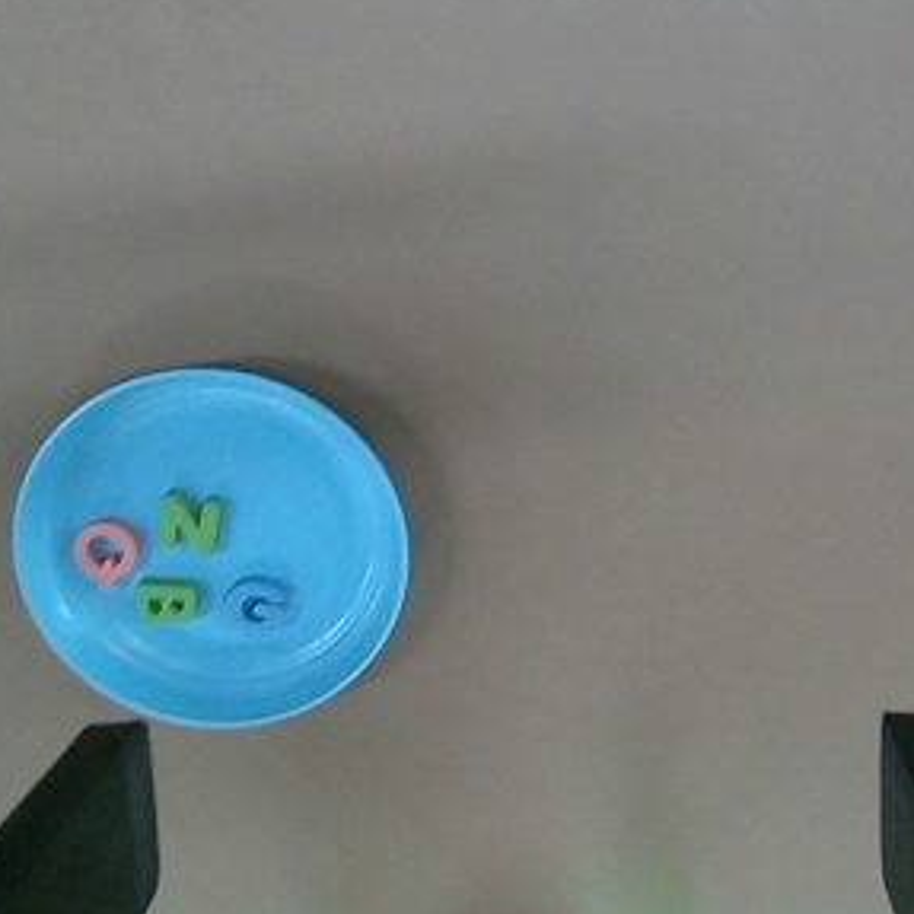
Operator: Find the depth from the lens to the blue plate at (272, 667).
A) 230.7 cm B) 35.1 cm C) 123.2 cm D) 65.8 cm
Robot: D) 65.8 cm
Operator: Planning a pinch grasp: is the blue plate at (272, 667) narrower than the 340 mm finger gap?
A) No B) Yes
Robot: B) Yes
